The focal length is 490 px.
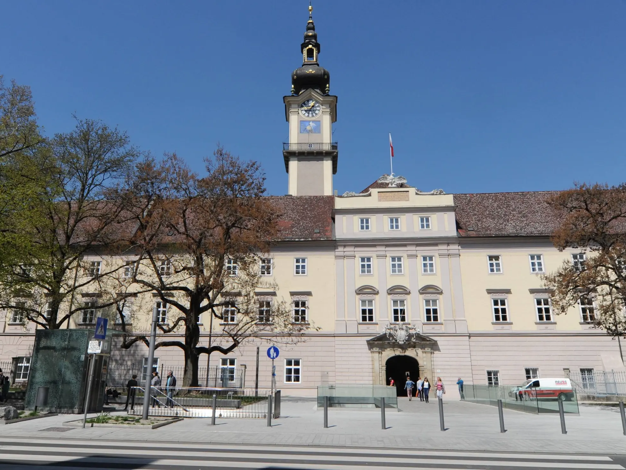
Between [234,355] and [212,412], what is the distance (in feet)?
59.7

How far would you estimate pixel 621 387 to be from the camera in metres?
31.9

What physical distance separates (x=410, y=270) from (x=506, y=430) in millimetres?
21282

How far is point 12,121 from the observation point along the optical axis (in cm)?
2301

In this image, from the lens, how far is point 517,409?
25.2 m

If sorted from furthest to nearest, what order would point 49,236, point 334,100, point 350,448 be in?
point 334,100, point 49,236, point 350,448

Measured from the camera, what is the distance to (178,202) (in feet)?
86.5

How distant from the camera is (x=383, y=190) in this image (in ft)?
126

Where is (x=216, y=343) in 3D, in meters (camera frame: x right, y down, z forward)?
(-6.95, 7.80, 35.30)

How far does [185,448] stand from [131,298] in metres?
28.3

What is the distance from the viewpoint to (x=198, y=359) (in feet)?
88.8

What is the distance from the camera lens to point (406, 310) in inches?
1394

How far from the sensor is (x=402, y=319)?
35238mm

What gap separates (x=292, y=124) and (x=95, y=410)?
44.4 meters

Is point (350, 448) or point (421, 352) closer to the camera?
point (350, 448)

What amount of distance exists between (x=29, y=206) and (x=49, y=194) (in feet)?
7.67

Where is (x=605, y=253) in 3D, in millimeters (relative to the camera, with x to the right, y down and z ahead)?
(15042, 954, 25671)

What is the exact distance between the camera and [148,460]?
30.4ft

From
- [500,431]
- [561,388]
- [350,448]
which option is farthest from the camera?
[561,388]

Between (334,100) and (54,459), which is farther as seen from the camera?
(334,100)

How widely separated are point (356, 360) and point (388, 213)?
11.4 m

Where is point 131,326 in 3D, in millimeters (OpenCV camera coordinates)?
(-13475, 6805, 36252)

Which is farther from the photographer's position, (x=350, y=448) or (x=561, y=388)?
(x=561, y=388)
